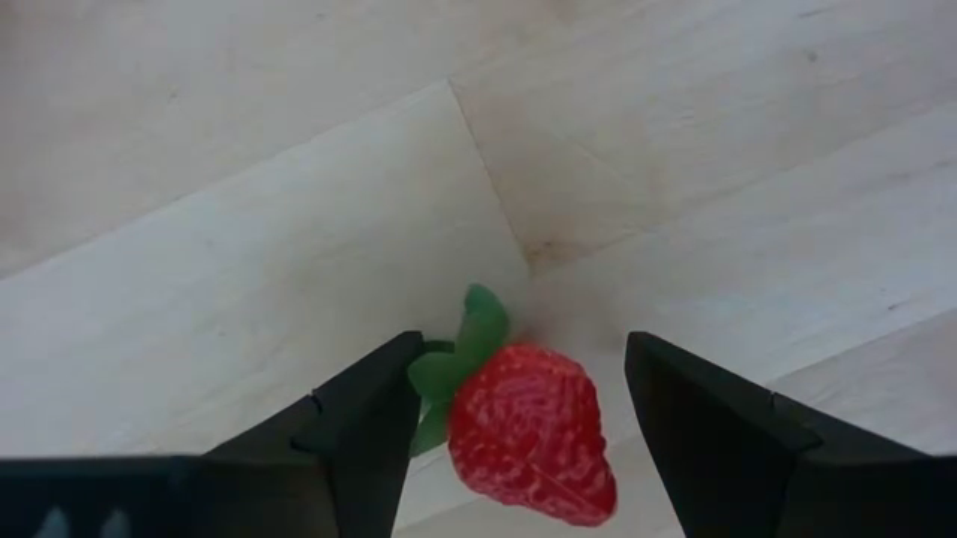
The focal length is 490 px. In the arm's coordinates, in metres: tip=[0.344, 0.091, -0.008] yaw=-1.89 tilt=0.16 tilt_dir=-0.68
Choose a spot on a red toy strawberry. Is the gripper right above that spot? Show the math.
Red toy strawberry: pixel (531, 435)
Where the gripper would land: (527, 358)
Error right in the image ≈ -0.002 m
Error up in the image ≈ -0.006 m
Image right, in the arm's axes = (cos(yaw), sin(yaw)) = (cos(-1.89), sin(-1.89)) = (-0.314, -0.949)
Image up, in the arm's axes = (-sin(yaw), cos(yaw)) = (0.949, -0.314)
Move = error right × image right + error up × image up = -0.002 × (-0.314, -0.949) + (-0.006) × (0.949, -0.314) = (-0.005, 0.004) m
New position = tip + move = (0.344, 0.091) + (-0.005, 0.004) = (0.339, 0.095) m
Length of the move = √((-0.005)² + 0.004²) = 0.006 m
Lined up (within 0.02 m)? 0.006 < 0.02, so yes
